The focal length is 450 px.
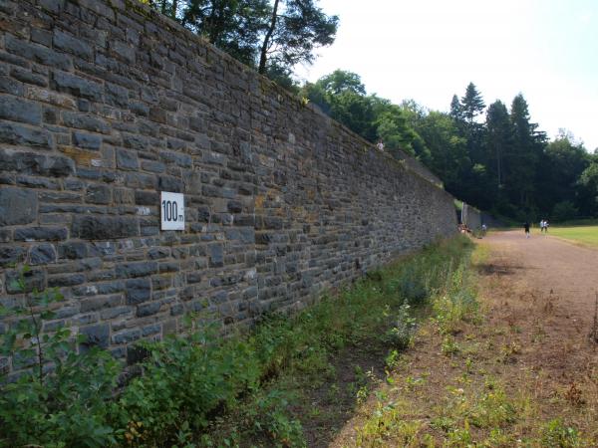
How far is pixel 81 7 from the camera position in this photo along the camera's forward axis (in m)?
3.87

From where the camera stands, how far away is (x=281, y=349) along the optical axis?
5535 mm

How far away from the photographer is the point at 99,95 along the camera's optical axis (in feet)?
13.2

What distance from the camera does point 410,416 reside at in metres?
4.02

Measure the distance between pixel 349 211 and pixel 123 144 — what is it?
680cm

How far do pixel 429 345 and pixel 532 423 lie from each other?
238cm

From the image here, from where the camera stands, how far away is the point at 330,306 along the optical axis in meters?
8.11

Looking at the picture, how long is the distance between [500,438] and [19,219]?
4.03m

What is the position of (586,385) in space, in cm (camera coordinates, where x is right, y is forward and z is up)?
(289, 455, -163)

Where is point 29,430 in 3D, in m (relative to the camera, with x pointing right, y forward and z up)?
(-1.61, 2.71, -1.24)

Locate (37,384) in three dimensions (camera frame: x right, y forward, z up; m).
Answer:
(-1.61, 2.78, -0.99)

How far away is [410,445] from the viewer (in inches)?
137

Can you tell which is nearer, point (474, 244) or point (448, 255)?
point (448, 255)

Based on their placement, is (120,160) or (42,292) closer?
(42,292)

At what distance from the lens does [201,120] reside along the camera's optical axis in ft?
17.7

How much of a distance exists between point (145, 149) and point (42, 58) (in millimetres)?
1221

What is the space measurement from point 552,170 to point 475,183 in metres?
14.2

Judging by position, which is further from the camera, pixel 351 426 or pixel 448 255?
pixel 448 255

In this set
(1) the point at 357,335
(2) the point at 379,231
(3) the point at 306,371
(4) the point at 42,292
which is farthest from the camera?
(2) the point at 379,231

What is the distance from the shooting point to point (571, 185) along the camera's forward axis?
75438 millimetres

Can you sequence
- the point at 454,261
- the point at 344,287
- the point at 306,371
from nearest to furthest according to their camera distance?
1. the point at 306,371
2. the point at 344,287
3. the point at 454,261

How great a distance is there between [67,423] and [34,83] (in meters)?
2.51

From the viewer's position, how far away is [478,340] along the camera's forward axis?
620cm
